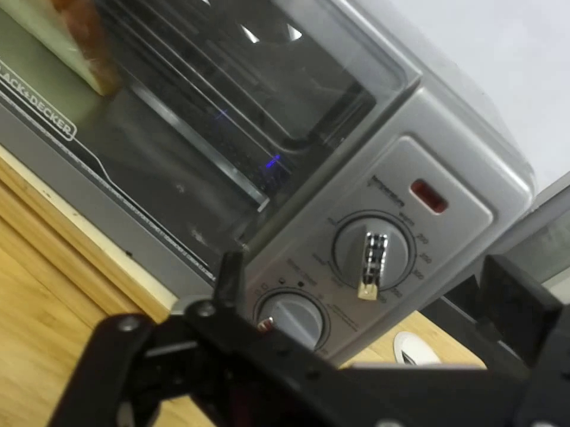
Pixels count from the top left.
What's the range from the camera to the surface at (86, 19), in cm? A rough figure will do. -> About 25 centimetres
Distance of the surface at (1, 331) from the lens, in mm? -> About 249 millimetres
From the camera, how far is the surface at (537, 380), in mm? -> About 81 millimetres
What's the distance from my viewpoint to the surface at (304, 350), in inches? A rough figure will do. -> About 4 inches
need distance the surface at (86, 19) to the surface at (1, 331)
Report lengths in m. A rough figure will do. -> About 0.18 metres
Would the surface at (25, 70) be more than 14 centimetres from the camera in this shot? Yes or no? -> Yes
